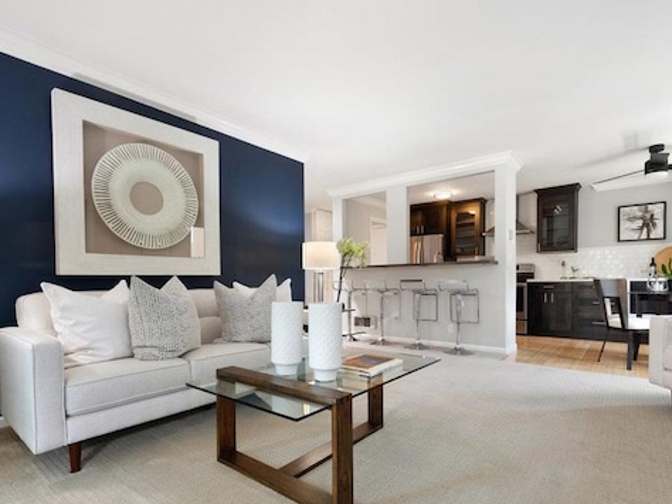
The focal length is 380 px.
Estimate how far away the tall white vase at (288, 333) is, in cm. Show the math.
Edges: (286, 301), (286, 375)
Physical size ≈ 35.2 cm
Size in pixels = 375 − 301 = 74 px
Depth = focal length × physical size / size in pixels = 380 × 35.2 / 74 = 180.8 cm
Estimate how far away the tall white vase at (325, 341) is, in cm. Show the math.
Edges: (325, 302), (325, 381)
Physical size ≈ 36.0 cm
Size in pixels = 381 − 302 = 79 px
Depth = focal length × physical size / size in pixels = 380 × 36.0 / 79 = 173.2 cm
